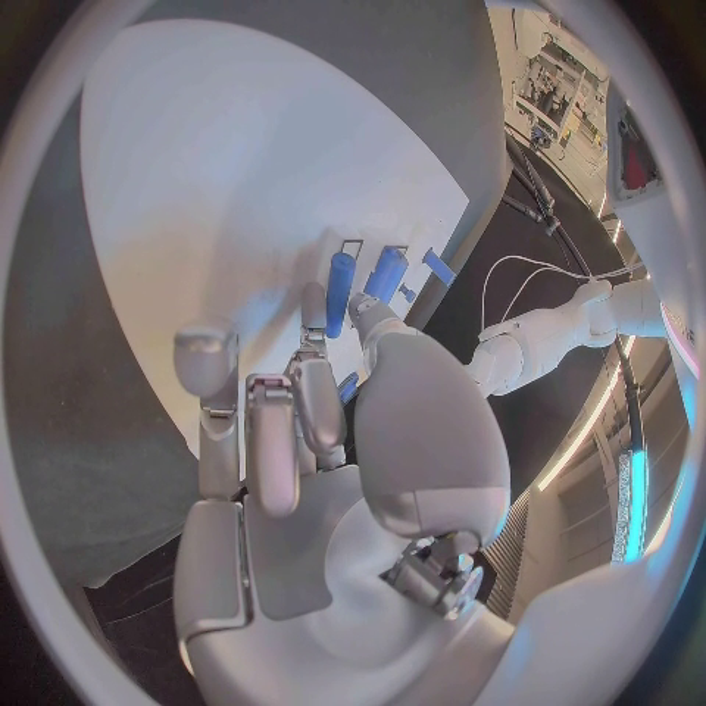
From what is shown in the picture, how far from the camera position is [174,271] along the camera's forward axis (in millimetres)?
58

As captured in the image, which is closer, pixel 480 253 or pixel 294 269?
pixel 294 269

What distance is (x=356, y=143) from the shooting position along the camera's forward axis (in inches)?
3.13

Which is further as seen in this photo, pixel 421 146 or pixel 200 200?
pixel 421 146

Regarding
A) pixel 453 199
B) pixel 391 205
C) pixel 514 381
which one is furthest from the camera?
pixel 514 381

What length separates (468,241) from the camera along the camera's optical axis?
426 mm

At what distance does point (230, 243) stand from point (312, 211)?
1.70 inches

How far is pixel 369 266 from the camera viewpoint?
0.470ft

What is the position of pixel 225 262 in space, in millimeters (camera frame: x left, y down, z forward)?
(53, -32, 74)

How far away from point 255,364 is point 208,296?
0.205 feet

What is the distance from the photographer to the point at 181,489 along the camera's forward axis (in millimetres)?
161

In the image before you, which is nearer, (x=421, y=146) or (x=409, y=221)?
(x=421, y=146)

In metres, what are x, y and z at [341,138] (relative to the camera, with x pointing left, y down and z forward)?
(0.002, -0.081, 0.073)

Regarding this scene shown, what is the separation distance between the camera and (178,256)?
0.185 feet

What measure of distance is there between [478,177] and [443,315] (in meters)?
0.58

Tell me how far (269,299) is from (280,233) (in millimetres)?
33

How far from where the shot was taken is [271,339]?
0.13 meters

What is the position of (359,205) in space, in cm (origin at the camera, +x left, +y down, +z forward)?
(-0.8, -7.3, 11.0)

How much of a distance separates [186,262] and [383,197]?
4.77 inches

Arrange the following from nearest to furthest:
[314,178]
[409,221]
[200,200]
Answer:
[200,200] → [314,178] → [409,221]

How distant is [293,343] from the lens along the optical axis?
15.4 centimetres

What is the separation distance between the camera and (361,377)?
0.40 m

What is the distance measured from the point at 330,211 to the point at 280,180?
3.5cm
